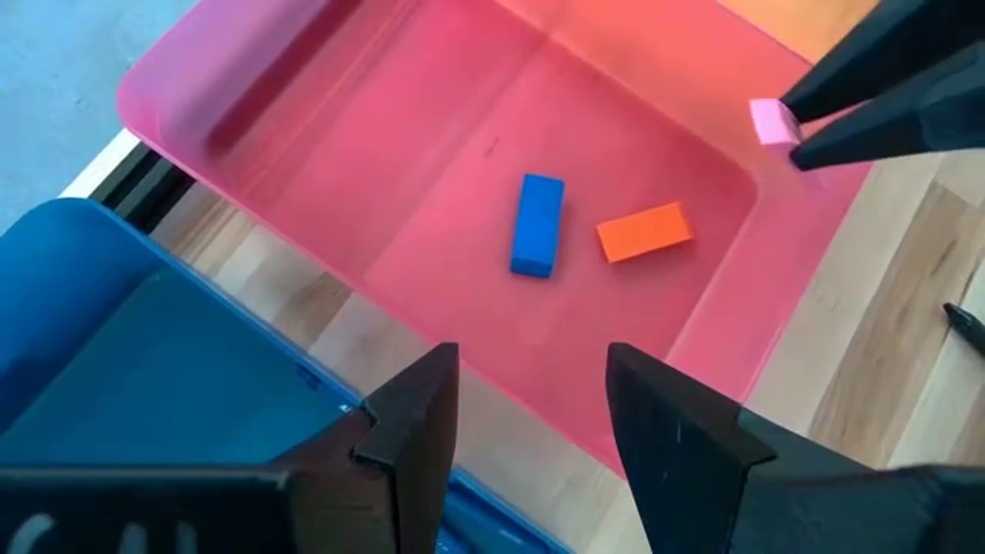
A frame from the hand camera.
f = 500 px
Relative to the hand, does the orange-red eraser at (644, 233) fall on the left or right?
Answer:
right
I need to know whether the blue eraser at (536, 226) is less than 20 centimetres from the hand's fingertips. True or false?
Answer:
true
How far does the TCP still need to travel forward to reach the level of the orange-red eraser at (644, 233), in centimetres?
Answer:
14.3 centimetres
